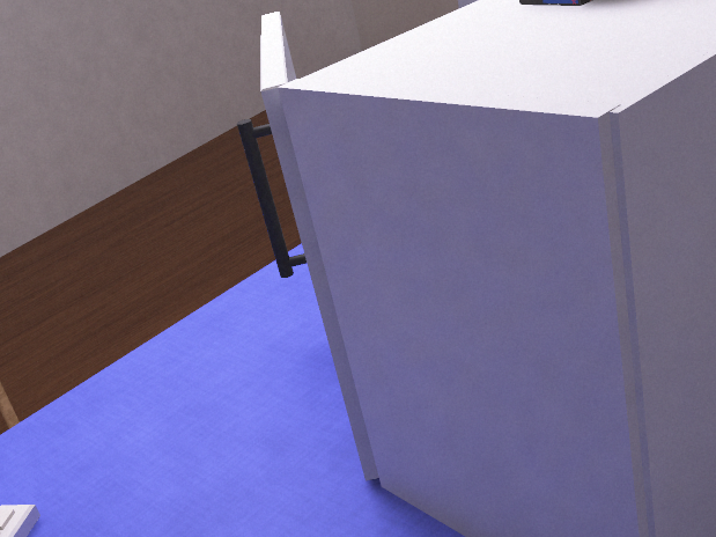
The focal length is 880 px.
Q: Estimate how far from the lens point (90, 374) is. (in millimeters)
A: around 2424 millimetres
Q: Estimate how far from the lens point (198, 383) is. (in millimeters)
A: around 706 millimetres
Q: Estimate how far from the lens point (501, 366) is. (in millimeters)
A: around 405 millimetres
Q: Estimate how far from the lens point (480, 156) is. (in millimeters)
A: around 353 millimetres
Q: Estimate how far from the lens point (37, 368) is. (in millimeters)
A: around 2521 millimetres
